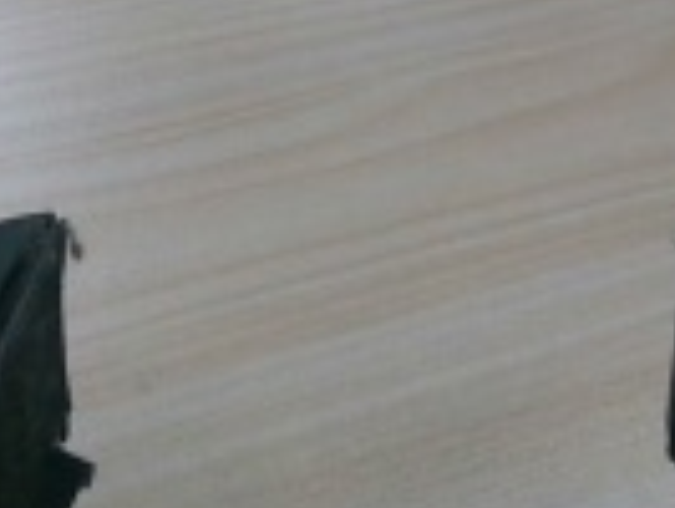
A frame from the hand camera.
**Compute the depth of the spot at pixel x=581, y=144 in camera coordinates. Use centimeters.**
21.3 cm

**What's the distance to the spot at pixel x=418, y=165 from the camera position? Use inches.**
8.0 in

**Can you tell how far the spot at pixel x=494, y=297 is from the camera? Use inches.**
7.1 in

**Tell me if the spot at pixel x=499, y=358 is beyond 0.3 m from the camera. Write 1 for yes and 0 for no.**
0

